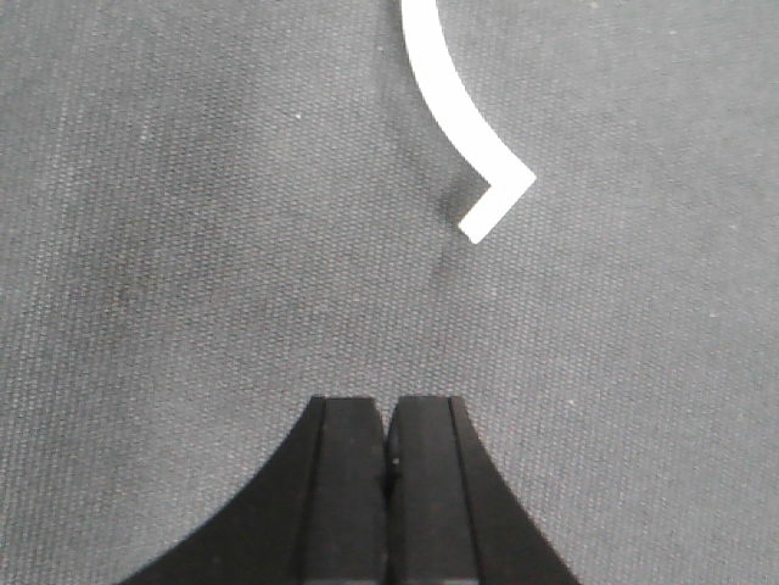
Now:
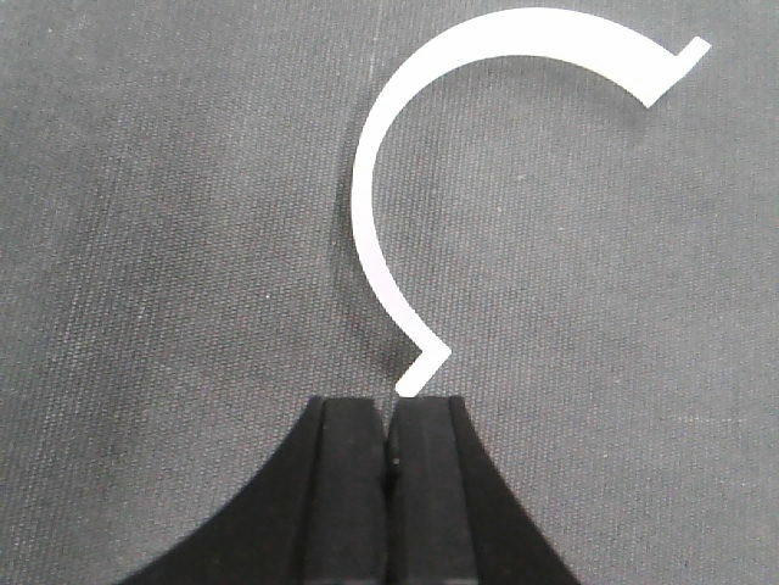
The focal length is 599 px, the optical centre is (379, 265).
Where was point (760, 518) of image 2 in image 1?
out of view
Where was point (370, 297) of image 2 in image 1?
[427, 120]
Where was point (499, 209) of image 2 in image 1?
[594, 4]
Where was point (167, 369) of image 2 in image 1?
[177, 204]
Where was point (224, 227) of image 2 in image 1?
[241, 25]
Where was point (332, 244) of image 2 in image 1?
[379, 50]
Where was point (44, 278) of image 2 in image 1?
[21, 89]
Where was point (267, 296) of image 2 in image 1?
[298, 116]
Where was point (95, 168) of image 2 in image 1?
out of view
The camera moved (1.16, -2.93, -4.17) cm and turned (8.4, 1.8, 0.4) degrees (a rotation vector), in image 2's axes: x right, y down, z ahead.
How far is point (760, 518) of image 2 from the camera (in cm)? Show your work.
In image 1: out of view, so can't triangulate
Depth by eye ~ 22.7 cm
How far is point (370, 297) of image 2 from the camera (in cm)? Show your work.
In image 1: (427, 120)
Lens distortion: small
Corrected for the turn = (427, 120) rotated by (-8.4, -1.8, -0.4) degrees = (406, 210)
Parallax in y = 210 - 297 = -87 px
Pixels from centre = 210 - 265 = -55 px
Depth = (focal length * move down - pixels from centre * move ahead) / parallax = (599 * (-2.93) - (-55) * (-4.17)) / (-87) = (-1755.07 - 229.35) / (-87) = -1984.42 / (-87) = 22.8 cm
